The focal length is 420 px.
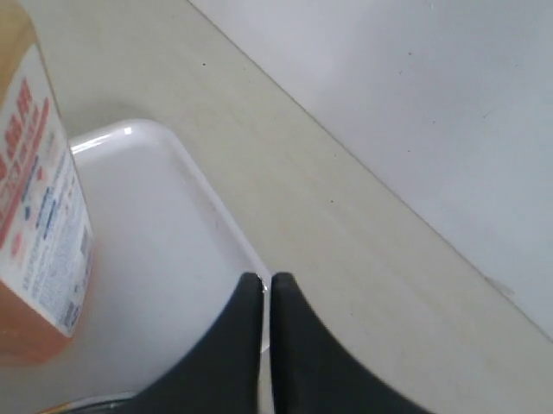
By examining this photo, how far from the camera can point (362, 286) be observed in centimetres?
31.0

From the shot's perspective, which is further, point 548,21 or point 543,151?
point 543,151

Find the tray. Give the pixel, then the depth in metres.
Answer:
(155, 259), 0.282 metres

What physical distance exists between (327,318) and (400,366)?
0.188 feet

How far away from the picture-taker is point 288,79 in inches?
14.50

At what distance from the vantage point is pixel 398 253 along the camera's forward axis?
331 mm

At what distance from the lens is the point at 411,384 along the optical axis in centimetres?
28.5

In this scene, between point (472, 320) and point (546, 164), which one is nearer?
point (546, 164)

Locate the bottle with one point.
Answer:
[34, 216]

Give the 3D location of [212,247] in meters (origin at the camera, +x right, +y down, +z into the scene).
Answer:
(-0.043, 0.042, 0.296)

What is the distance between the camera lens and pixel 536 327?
1.085ft

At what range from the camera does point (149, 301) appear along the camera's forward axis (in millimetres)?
268

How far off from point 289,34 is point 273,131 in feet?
0.256

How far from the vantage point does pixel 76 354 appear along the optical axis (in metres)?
0.245

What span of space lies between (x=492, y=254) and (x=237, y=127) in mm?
220

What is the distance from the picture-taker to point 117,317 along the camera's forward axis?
259 mm

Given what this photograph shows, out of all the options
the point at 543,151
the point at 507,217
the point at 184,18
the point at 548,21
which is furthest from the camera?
the point at 184,18

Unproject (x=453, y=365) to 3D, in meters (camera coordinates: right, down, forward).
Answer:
(0.124, 0.123, 0.299)

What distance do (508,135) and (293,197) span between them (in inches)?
5.94
